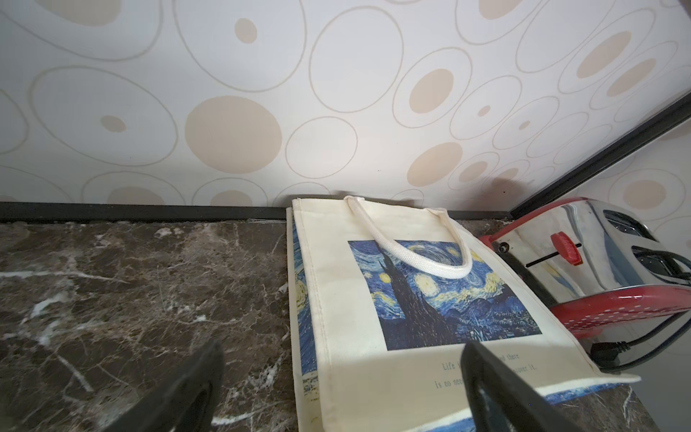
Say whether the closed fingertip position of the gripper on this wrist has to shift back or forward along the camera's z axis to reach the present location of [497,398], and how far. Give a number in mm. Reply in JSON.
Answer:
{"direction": "back", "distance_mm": 21}

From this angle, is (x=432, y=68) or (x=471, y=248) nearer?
(x=432, y=68)

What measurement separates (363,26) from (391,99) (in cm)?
9.2

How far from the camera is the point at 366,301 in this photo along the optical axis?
0.245 metres

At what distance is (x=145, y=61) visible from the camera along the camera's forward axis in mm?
203

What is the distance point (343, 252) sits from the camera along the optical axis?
0.295 meters

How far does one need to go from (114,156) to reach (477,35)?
41.3 centimetres

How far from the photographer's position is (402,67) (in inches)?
10.67

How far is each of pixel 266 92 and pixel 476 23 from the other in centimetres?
23.0

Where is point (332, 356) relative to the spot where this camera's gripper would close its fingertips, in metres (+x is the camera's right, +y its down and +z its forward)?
(-0.008, 0.057, 0.101)

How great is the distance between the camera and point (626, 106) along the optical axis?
0.441 metres

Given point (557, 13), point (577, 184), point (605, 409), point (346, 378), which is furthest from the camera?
point (577, 184)

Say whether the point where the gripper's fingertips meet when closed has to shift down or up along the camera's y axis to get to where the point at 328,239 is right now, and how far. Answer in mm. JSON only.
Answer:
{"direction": "up", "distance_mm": 21}

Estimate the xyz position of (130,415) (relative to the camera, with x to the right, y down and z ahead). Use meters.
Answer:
(-0.054, 0.048, 0.062)

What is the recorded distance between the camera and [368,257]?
11.70 inches

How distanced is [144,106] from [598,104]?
2.179ft

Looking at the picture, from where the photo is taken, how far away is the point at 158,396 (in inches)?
2.63

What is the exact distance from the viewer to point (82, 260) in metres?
0.246

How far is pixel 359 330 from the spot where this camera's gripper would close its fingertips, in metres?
0.134

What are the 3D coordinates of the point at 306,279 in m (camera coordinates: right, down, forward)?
(-0.037, 0.061, 0.248)

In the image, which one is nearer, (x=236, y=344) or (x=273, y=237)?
(x=236, y=344)

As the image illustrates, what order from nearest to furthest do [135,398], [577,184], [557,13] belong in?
[135,398] < [557,13] < [577,184]

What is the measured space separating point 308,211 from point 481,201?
479 mm

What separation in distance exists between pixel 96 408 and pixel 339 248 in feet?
0.820

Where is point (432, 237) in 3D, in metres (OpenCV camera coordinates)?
(0.140, 0.032, 0.377)

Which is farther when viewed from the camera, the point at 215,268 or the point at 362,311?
the point at 215,268

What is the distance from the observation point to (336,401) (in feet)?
0.574
